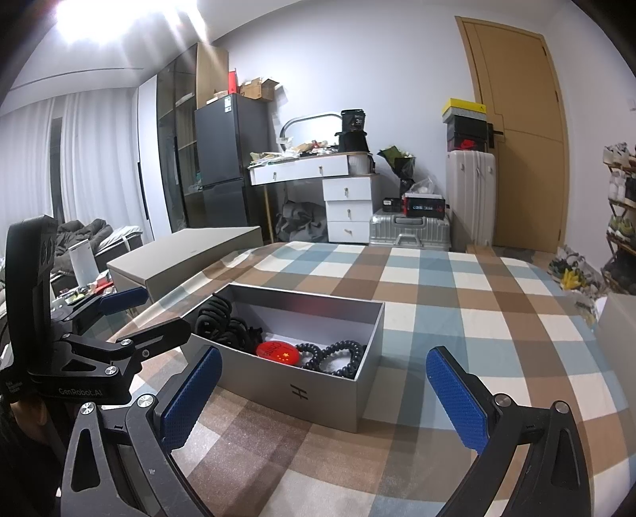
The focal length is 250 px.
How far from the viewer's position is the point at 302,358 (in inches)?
9.44

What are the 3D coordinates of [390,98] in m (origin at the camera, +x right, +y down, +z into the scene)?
(0.518, -1.421, 1.534)

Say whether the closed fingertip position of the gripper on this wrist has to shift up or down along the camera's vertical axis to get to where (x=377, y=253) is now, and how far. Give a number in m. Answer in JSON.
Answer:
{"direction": "up", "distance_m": 0.086}

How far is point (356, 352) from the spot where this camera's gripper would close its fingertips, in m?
0.090

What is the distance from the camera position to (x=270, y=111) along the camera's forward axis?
1952mm

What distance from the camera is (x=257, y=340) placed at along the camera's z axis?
262 mm

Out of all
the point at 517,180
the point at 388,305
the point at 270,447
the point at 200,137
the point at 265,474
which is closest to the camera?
the point at 265,474

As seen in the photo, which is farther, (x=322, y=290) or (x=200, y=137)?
(x=200, y=137)

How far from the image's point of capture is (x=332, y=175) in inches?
61.25

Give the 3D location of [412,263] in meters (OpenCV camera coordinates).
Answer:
(0.168, -0.025, 0.452)

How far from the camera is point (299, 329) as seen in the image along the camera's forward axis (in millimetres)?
263

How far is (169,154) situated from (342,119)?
1951 millimetres

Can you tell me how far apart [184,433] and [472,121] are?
71.00 inches

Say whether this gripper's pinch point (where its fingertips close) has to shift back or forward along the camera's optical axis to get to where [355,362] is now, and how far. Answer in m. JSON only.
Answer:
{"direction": "forward", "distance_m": 0.068}

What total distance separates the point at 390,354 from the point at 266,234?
6.660 ft

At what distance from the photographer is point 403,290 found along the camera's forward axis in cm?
36.0

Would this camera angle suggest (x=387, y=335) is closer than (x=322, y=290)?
Yes

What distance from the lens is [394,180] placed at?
1.808 m

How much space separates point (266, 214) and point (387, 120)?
132.1cm

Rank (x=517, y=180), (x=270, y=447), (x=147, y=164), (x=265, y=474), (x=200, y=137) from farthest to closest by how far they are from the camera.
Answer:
1. (x=147, y=164)
2. (x=200, y=137)
3. (x=517, y=180)
4. (x=270, y=447)
5. (x=265, y=474)

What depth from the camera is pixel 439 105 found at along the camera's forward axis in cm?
141.1

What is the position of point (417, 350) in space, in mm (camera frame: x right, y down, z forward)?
(98, 78, 240)

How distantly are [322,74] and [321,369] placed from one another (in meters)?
2.337

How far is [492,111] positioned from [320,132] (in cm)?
147.5

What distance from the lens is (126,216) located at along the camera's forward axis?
231.9 centimetres

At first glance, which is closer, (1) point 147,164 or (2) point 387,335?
(2) point 387,335

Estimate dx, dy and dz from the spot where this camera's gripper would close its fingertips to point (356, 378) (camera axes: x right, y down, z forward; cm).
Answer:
(1.7, 2.4, 0.6)
